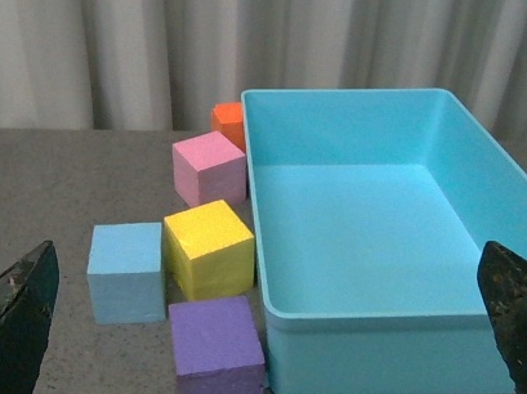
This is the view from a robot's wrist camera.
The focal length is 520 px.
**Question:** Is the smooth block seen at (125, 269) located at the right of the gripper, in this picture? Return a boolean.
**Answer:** false

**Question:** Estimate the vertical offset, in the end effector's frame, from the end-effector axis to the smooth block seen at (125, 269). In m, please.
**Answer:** Aligning the fingers with the smooth block seen at (125, 269), as seen in the wrist camera, takes a vertical move of 0.223 m down.

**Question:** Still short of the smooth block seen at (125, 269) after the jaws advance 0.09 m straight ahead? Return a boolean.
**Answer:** true

